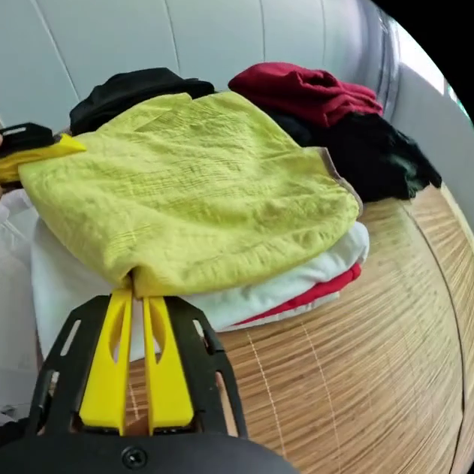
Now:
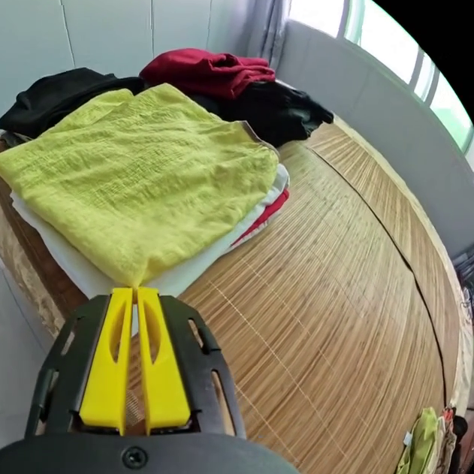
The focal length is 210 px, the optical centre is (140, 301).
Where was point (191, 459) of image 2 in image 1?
on the gripper
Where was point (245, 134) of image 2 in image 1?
[321, 165]
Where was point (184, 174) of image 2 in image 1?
[216, 203]
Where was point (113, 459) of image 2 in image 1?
on the gripper
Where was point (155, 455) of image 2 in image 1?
on the gripper
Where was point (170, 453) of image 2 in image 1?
on the gripper
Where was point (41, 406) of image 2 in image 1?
on the gripper
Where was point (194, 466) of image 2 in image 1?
on the gripper
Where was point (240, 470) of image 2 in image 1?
on the gripper
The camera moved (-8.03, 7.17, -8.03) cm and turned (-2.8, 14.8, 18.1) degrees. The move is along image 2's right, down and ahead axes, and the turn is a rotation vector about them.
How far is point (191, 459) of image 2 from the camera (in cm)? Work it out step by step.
In image 1: it moves with the camera, so can't triangulate
Depth by eye: about 4.4 cm
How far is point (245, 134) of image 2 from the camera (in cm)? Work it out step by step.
In image 1: (321, 165)
Lens distortion: too large to triangulate
Depth by eye: about 31.6 cm
